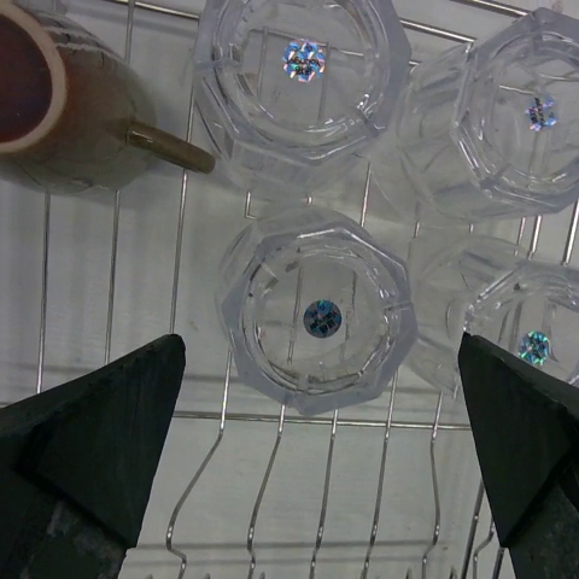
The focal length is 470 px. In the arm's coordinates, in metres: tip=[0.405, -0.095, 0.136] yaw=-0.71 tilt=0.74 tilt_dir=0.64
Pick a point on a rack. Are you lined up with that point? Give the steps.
Rack: pixel (337, 422)
Spot straight below the gripper: (311, 360)
Gap right in the picture ~ 0.032 m
Gap up in the picture ~ -0.071 m
Picture right, in the arm's axes = (cos(yaw), sin(yaw)) = (cos(-0.71), sin(-0.71)) = (0.758, -0.652)
Picture up, in the arm's axes = (-sin(yaw), cos(yaw)) = (0.652, 0.758)
Move = gap right * picture right + gap up * picture up = 0.032 * (0.758, -0.652) + (-0.071) * (0.652, 0.758) = (-0.022, -0.075) m
Target = tip + move = (0.405, -0.095) + (-0.022, -0.075) = (0.383, -0.170) m
Distance to move = sqrt((-0.022)**2 + (-0.075)**2) = 0.078 m
Lined up (within 0.02 m)? 0.078 >= 0.02, so no
